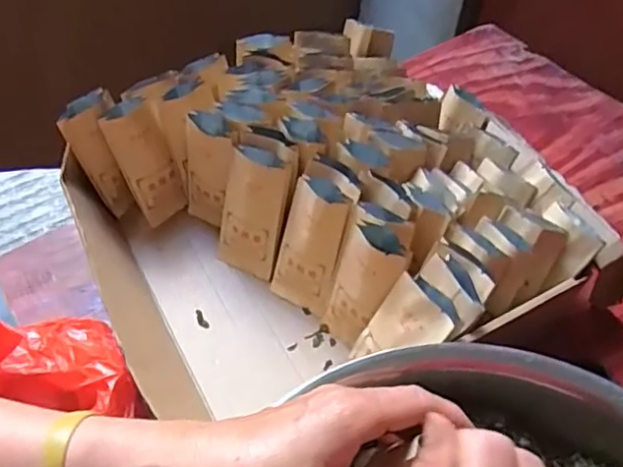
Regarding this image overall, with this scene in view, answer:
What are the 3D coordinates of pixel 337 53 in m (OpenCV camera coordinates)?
(0.023, -0.159, 0.537)

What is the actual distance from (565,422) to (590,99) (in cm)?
41.7

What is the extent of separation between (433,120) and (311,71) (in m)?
0.113

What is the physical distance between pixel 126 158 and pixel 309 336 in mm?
209

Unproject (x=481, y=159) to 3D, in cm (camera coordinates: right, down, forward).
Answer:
(13.9, -6.0, 49.5)

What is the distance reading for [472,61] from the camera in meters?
0.707

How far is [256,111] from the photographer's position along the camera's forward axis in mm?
483

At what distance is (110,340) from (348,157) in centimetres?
22.1

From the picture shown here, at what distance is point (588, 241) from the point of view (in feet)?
1.419

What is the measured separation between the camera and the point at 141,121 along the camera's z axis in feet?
1.614

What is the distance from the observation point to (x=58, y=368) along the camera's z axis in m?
0.391

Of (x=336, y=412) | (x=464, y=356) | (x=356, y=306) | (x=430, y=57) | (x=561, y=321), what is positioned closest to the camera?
(x=336, y=412)

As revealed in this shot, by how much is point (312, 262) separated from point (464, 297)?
4.96 inches

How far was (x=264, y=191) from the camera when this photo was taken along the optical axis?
0.466m

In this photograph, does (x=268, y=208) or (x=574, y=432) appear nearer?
(x=574, y=432)

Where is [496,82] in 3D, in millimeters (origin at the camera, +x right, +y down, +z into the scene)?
(209, -171, 686)

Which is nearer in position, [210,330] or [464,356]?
[464,356]

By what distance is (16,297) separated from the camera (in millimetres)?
496

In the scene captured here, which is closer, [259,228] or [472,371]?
[472,371]

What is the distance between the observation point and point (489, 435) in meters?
0.243

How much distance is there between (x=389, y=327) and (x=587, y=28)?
23.99 inches

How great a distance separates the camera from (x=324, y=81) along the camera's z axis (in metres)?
0.517

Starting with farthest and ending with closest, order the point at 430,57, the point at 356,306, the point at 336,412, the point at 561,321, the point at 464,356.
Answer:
the point at 430,57
the point at 561,321
the point at 356,306
the point at 464,356
the point at 336,412
